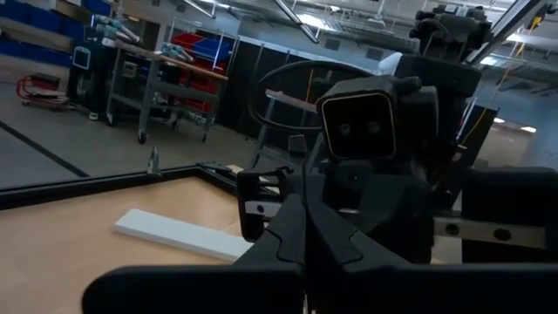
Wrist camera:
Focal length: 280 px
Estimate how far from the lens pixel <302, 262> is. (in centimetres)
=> 6.1 centimetres
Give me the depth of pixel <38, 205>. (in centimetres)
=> 34.2 centimetres
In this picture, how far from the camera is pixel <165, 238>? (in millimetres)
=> 349 millimetres
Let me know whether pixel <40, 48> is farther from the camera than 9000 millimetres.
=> No
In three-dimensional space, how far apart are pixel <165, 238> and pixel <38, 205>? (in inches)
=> 6.2 inches
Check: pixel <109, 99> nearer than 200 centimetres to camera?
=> No
